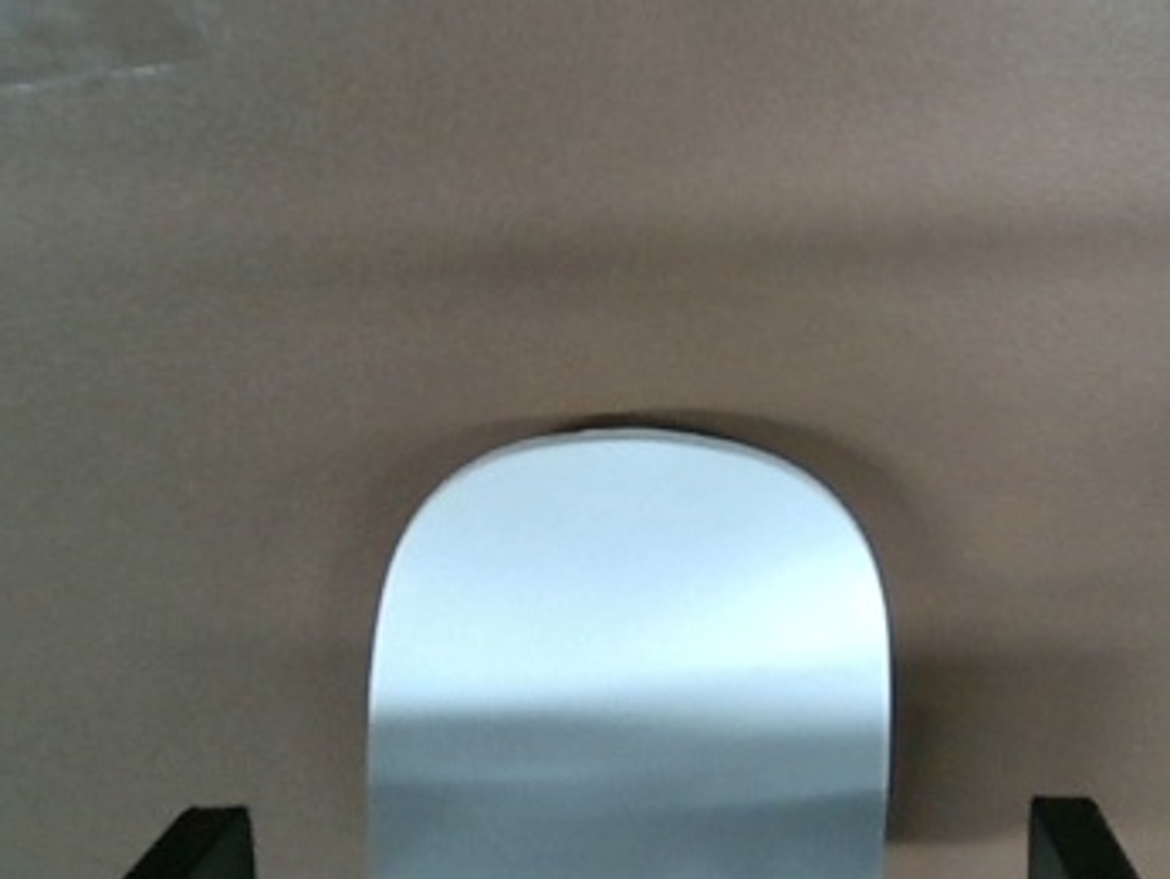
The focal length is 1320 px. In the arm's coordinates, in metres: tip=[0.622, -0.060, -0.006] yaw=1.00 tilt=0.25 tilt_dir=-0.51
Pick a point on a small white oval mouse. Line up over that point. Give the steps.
Small white oval mouse: at (634, 687)
Spot straight below the gripper: (648, 827)
Error right in the image ≈ 0.000 m
Error up in the image ≈ 0.027 m
Image right, in the arm's axes = (cos(yaw), sin(yaw)) = (cos(1.00), sin(1.00)) = (0.540, 0.841)
Image up, in the arm's axes = (-sin(yaw), cos(yaw)) = (-0.841, 0.540)
Move = error right × image right + error up × image up = 0.000 × (0.540, 0.841) + 0.027 × (-0.841, 0.540) = (-0.023, 0.015) m
Goal = tip + move = (0.622, -0.060) + (-0.023, 0.015) = (0.599, -0.045) m
Length of the move = √((-0.023)² + 0.015²) = 0.027 m
Lined up before the move (within 0.02 m)? 0.027 ≥ 0.02, so no
